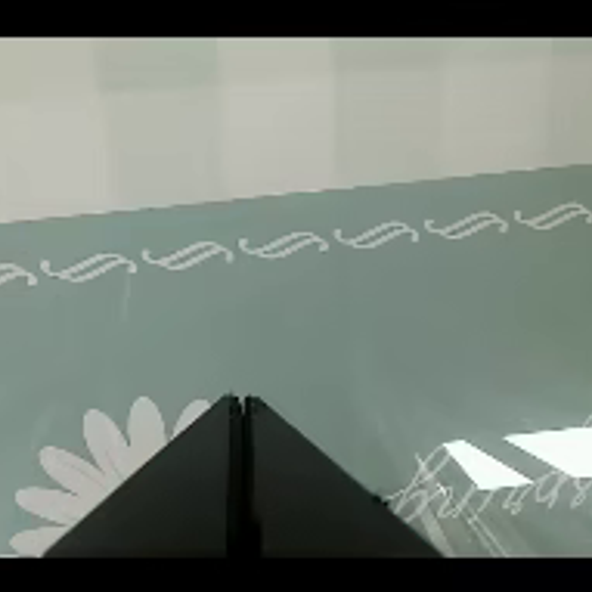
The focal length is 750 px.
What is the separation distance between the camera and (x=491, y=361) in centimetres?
30.6

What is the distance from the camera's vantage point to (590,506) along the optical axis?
339 millimetres

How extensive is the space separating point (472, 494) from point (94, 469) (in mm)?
160

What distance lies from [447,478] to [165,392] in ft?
0.42

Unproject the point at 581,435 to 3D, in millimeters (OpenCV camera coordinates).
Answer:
(122, 60, 326)

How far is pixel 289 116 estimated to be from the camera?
0.26 meters

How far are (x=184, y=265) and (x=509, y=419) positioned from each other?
152 millimetres

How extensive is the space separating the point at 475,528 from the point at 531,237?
0.13 meters

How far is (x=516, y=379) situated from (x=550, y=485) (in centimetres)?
5.6

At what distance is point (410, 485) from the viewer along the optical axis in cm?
31.6

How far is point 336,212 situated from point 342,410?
0.08 m

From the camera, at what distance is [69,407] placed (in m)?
0.27

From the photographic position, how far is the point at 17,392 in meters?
0.27

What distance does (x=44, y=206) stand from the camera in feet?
0.82

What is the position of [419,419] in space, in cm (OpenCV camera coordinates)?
(5.1, 5.1, 30.7)

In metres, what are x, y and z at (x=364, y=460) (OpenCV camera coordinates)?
(0.028, 0.068, 0.308)

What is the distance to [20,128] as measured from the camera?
0.794 feet

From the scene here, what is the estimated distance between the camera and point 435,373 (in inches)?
11.91
